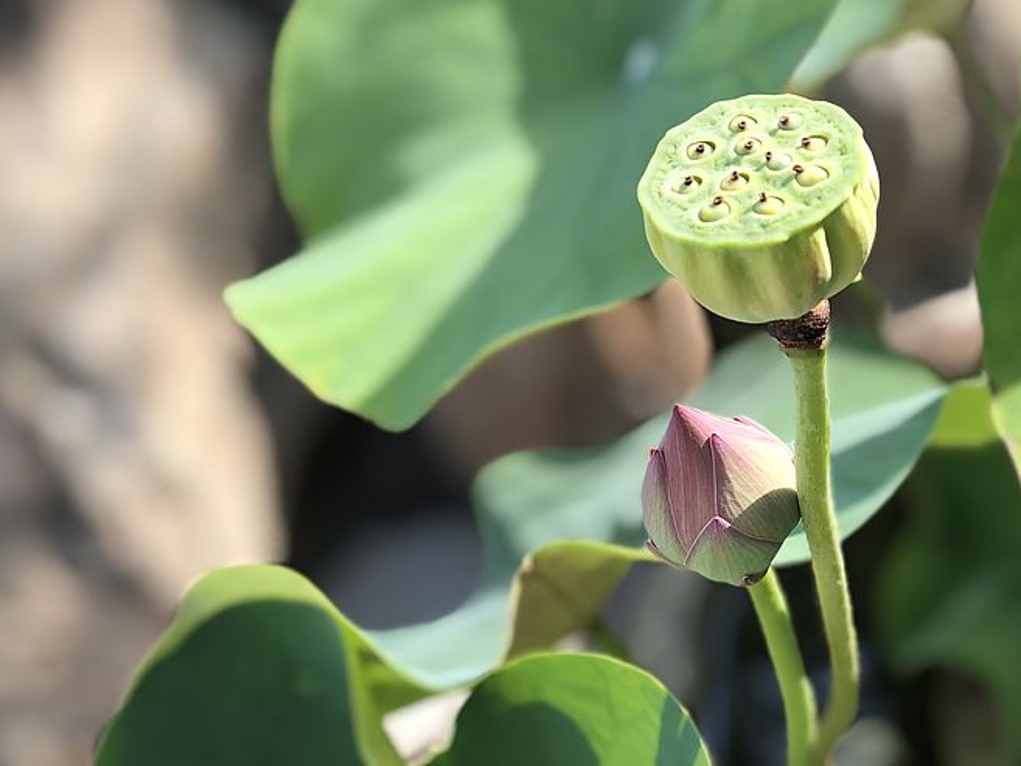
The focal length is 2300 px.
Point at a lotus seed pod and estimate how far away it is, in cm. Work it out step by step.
Location: (763, 204)
Endpoints: (645, 235), (878, 179)
Apparent span = √((878 - 645)² + (235 - 179)²) = 240 px
Real span ≈ 7.0 cm
Distance from the camera = focal length · real span / apparent span = 2300 · 7.0 / 240 = 67.1 cm
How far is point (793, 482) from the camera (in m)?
0.742
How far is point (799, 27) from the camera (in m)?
0.906
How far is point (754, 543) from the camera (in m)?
0.732
